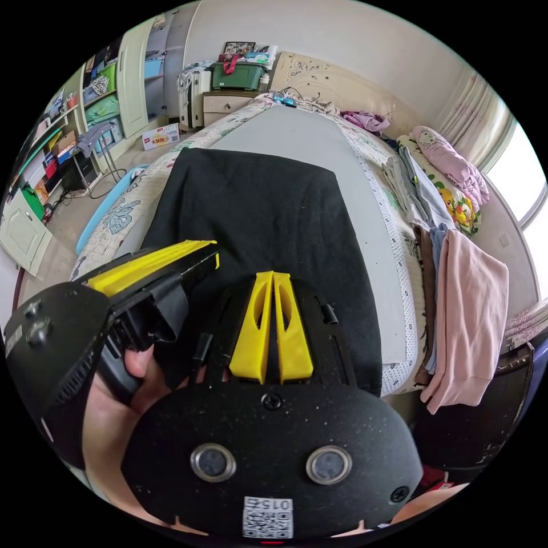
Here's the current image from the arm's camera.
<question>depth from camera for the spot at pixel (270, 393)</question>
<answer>4.6 cm.</answer>
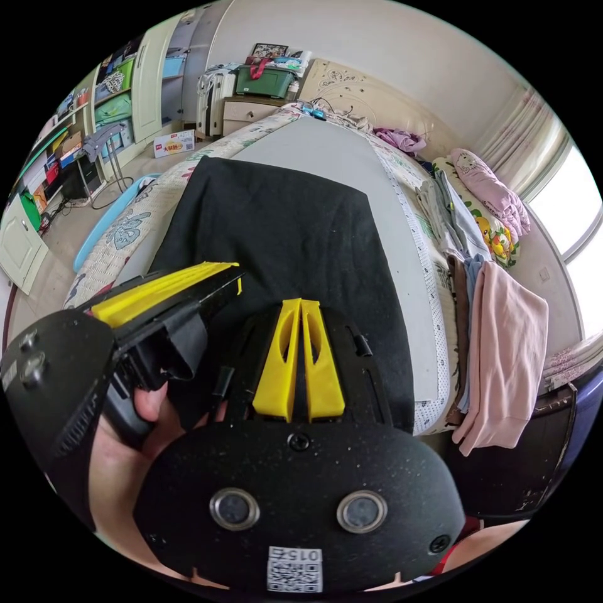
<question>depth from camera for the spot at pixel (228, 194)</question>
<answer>18.0 cm.</answer>
